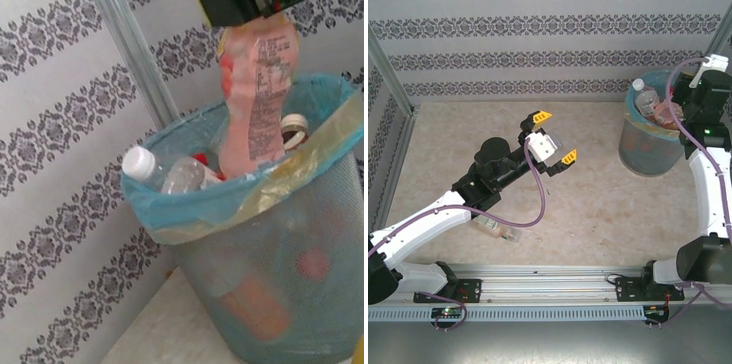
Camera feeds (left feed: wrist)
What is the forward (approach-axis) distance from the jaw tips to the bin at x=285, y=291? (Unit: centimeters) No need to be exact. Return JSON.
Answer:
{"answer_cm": 28}
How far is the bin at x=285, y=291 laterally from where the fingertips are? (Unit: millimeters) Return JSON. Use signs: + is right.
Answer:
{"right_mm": 151}
